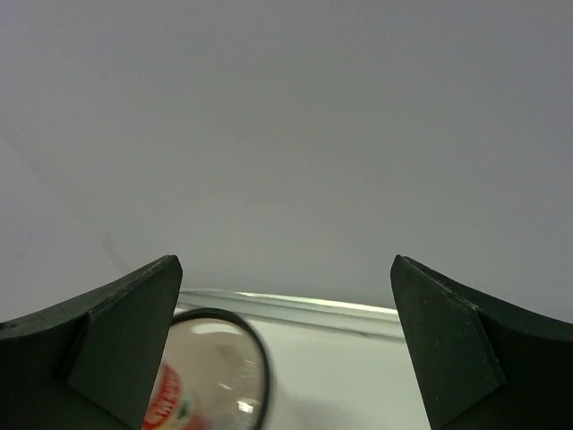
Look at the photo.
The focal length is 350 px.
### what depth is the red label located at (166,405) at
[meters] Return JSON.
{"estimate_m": 0.355}

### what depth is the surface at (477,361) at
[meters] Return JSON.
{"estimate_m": 0.079}

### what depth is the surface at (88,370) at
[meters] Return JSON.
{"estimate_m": 0.083}

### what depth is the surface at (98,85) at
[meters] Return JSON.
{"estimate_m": 0.454}

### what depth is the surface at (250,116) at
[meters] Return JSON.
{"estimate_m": 0.405}

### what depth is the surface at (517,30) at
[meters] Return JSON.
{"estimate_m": 0.262}

